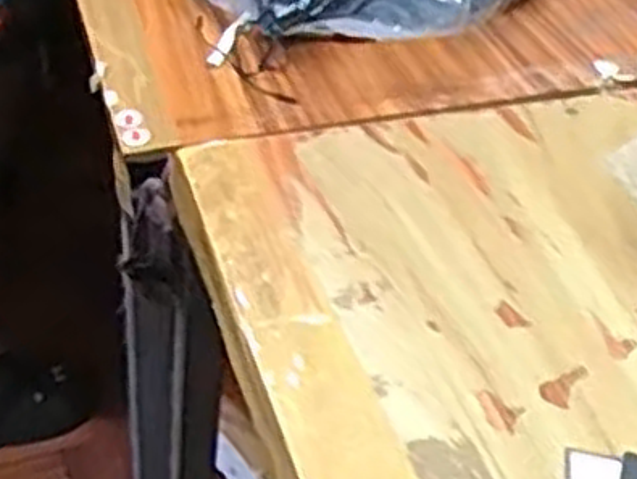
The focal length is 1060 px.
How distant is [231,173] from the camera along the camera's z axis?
522 mm

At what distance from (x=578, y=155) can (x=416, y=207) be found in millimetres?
101

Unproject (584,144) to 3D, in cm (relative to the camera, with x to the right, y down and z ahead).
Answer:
(13.9, -5.0, 57.0)

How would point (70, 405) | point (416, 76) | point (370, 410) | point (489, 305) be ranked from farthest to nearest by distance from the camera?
point (70, 405), point (416, 76), point (489, 305), point (370, 410)

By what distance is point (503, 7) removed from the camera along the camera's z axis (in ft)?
2.19

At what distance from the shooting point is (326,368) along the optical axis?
44.3 centimetres

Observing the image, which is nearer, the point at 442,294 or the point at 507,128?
the point at 442,294

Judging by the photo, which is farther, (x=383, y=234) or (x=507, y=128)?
(x=507, y=128)

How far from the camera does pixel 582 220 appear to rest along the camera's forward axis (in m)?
0.53

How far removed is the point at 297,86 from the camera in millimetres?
608

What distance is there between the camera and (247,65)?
61.2cm

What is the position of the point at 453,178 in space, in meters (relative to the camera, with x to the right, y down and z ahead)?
(0.068, -0.031, 0.541)

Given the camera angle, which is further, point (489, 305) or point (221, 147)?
point (221, 147)

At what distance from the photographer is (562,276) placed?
0.50 m

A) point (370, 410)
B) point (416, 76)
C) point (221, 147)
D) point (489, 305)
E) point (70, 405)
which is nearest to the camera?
point (370, 410)

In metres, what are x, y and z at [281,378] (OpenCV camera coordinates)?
(-0.015, 0.056, 0.435)

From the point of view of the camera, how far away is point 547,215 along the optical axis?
529mm

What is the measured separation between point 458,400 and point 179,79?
26.1cm

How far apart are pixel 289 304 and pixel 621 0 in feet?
1.26

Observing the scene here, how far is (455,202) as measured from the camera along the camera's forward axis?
526 mm

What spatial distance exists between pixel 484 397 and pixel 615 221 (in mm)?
136

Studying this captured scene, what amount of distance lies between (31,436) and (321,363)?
1.07 m

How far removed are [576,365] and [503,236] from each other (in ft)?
0.25
